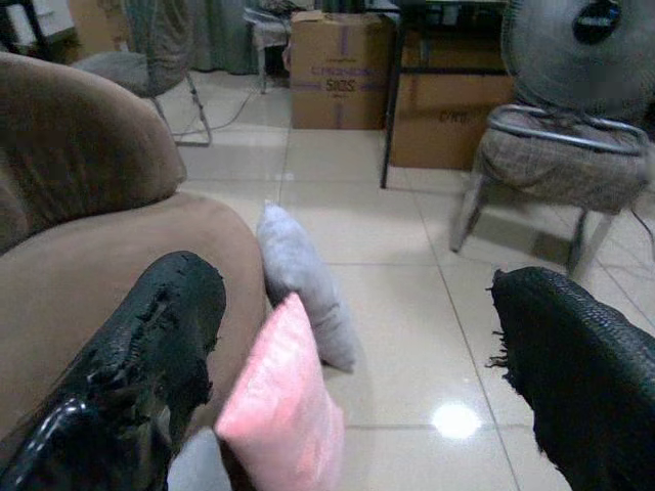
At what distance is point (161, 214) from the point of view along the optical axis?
0.89m

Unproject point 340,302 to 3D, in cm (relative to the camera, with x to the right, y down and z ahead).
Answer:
(3.2, 13.9, 96.2)

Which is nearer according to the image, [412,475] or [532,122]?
[412,475]

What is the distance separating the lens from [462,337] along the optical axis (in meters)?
1.12

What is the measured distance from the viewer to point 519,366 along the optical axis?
94 mm

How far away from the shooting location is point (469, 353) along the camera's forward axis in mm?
1077

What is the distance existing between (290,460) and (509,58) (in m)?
1.18

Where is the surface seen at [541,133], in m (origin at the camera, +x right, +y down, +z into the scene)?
(0.592, -0.298, 1.147)

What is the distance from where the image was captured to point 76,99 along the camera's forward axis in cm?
81.9

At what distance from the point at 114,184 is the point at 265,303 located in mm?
422

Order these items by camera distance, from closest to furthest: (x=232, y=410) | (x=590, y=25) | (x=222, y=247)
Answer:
(x=232, y=410) → (x=222, y=247) → (x=590, y=25)

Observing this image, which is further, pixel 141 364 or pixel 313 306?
pixel 313 306

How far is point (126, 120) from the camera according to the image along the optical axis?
0.86 metres

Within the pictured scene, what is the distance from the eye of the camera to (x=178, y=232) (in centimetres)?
81.9

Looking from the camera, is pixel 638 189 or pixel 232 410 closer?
pixel 232 410

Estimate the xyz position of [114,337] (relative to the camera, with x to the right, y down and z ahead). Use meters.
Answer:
(-0.033, 0.015, 0.064)

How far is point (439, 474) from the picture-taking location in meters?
0.84

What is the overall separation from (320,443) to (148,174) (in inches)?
25.39

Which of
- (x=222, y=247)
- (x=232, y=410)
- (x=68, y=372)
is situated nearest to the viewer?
(x=68, y=372)

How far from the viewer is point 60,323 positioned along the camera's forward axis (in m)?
0.62

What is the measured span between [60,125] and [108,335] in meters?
0.93

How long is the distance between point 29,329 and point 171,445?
68.7cm

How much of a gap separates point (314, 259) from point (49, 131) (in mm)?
576
